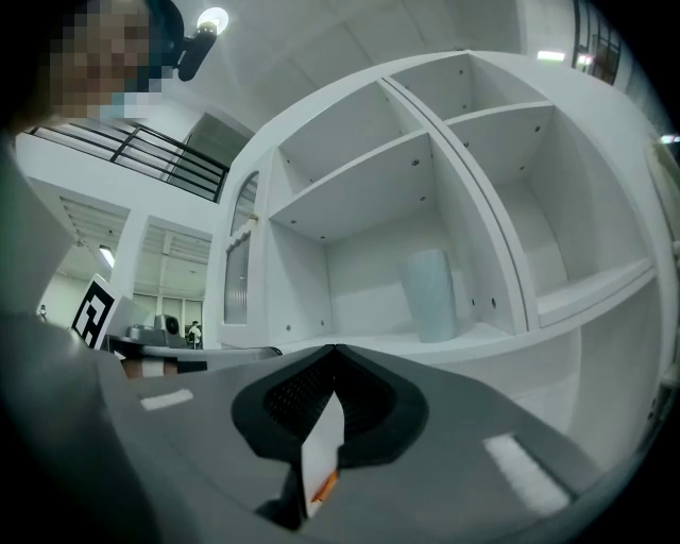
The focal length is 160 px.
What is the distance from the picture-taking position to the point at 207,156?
171.2 centimetres

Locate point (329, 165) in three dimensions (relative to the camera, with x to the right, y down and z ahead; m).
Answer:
(-0.036, -0.408, 0.560)

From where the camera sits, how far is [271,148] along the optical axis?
1.502ft

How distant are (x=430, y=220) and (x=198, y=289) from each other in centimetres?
630.2

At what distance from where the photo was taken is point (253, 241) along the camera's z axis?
1.205ft

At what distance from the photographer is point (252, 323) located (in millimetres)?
318

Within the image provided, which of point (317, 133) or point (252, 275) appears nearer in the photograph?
point (252, 275)

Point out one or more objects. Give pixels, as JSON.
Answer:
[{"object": "cup", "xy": [431, 295]}]

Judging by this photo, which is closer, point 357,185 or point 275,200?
point 357,185

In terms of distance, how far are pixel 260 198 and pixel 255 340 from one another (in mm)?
366

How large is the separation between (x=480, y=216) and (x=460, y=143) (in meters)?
0.117

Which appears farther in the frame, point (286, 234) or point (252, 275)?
point (286, 234)

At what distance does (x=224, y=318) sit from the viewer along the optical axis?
41.5cm

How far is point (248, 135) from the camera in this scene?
2.444 metres

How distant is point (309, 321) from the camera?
40.9cm

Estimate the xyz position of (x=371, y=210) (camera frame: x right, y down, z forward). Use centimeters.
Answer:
(8.3, -15.1, 39.3)

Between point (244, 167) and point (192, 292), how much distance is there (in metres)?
5.544

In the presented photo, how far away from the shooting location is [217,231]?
59.24 inches
